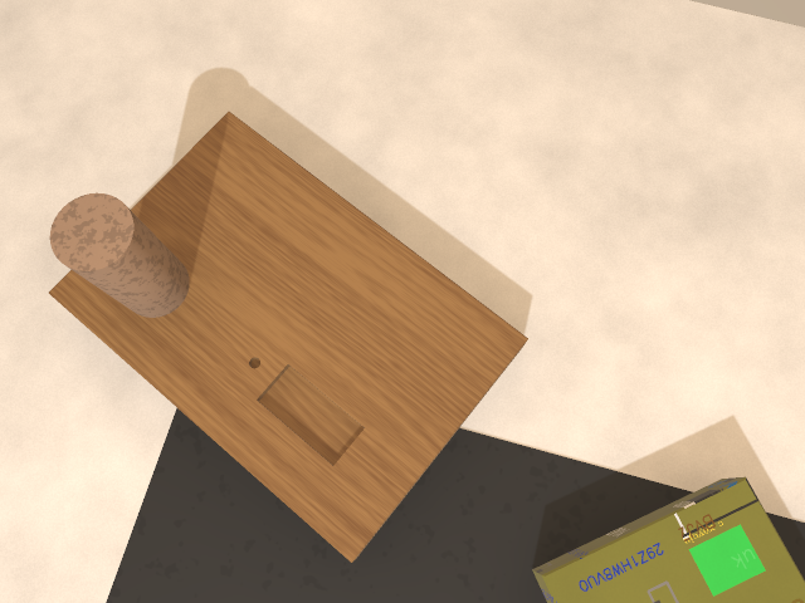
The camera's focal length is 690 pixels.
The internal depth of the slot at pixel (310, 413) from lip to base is 0.5 centimeters.
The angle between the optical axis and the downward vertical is 16°.
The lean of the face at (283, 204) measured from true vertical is 90°.
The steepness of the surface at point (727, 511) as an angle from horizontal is 0°.
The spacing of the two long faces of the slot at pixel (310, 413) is 2.0 centimeters.
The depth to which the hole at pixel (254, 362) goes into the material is 0.4 centimeters.
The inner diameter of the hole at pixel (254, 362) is 0.5 centimeters.
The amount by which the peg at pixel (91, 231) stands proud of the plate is 6.2 centimeters.
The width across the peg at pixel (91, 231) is 2.9 centimeters.
